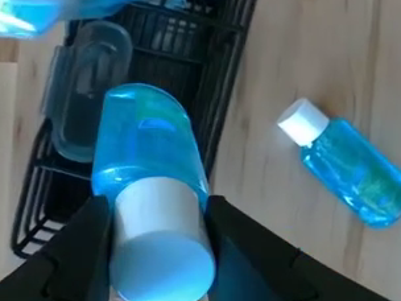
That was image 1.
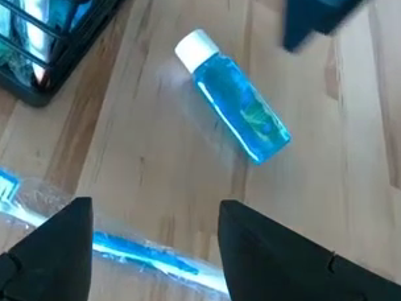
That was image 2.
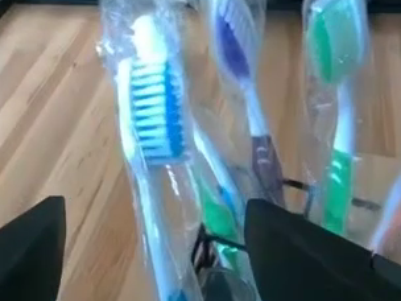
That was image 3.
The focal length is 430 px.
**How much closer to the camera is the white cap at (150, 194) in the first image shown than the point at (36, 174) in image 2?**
10.4 cm

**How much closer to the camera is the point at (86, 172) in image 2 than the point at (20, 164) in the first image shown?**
4.5 cm

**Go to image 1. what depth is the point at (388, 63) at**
29.6 cm

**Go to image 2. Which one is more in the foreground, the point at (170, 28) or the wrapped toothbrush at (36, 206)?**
the wrapped toothbrush at (36, 206)

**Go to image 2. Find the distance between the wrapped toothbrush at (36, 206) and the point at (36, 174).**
1.7 cm

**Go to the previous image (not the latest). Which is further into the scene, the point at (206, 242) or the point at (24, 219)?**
the point at (206, 242)

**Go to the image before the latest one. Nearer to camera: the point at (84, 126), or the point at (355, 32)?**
the point at (84, 126)

